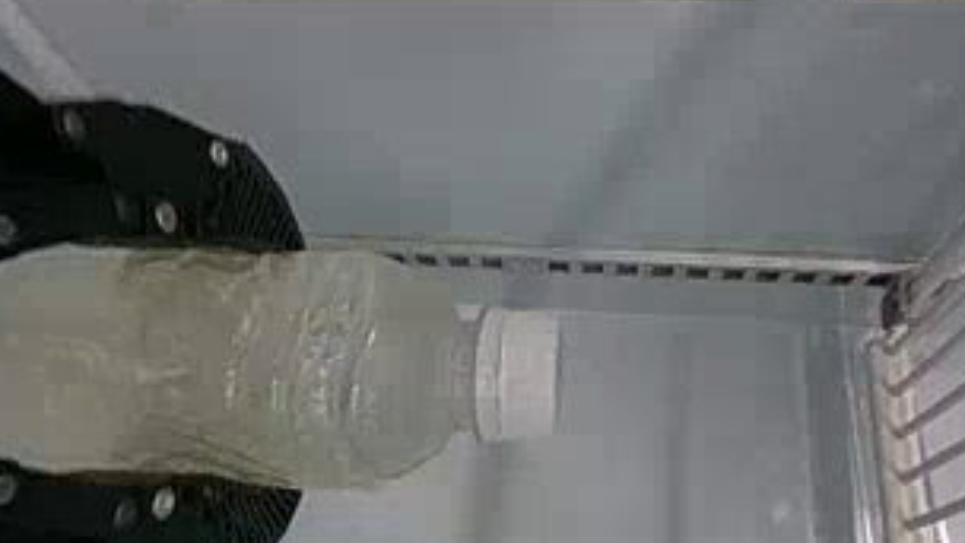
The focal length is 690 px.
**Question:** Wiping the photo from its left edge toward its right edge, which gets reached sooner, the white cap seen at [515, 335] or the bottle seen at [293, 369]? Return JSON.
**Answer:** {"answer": "the bottle"}

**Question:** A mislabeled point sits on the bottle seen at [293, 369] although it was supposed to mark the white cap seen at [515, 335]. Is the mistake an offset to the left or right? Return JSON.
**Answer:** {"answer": "left"}

